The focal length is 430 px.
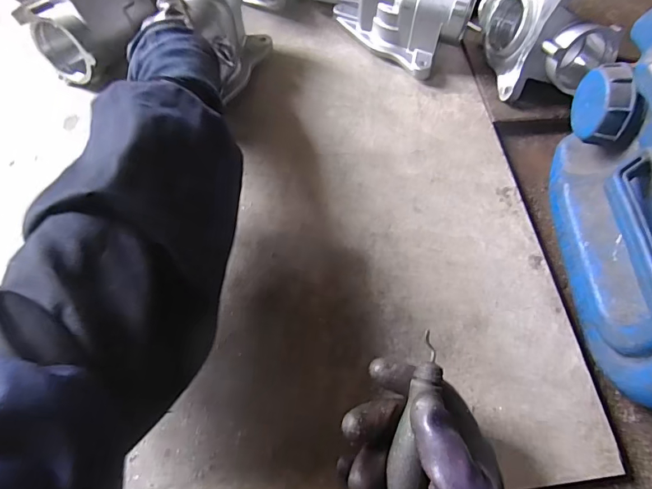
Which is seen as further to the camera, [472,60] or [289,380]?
[472,60]

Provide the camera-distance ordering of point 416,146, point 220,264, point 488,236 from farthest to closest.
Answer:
point 416,146, point 488,236, point 220,264

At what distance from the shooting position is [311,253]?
41.8 centimetres

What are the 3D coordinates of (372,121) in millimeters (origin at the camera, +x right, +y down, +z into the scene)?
(56, -145, 509)

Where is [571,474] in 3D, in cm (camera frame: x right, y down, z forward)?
(19.0, 17.8, 32.4)

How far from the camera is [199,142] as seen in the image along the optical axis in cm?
31.3

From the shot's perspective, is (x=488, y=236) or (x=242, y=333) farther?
(x=488, y=236)

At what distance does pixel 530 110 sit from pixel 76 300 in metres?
0.510

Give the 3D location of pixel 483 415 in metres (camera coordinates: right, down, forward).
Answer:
(0.128, 0.139, 0.345)

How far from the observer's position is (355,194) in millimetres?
456

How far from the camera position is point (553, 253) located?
43.8 centimetres

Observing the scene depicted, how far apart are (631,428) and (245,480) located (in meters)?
0.319

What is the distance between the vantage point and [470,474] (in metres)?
0.233

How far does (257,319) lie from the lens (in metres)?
0.382

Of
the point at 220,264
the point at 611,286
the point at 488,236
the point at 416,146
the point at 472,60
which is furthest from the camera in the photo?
the point at 472,60

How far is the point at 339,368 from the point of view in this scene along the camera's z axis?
36.6cm

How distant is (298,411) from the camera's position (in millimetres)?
349

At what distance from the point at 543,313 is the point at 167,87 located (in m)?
0.369

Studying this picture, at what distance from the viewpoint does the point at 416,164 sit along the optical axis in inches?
18.76

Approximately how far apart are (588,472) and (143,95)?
0.433 meters

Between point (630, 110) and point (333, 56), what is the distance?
1.151 ft

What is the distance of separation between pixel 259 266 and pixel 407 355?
0.157 m
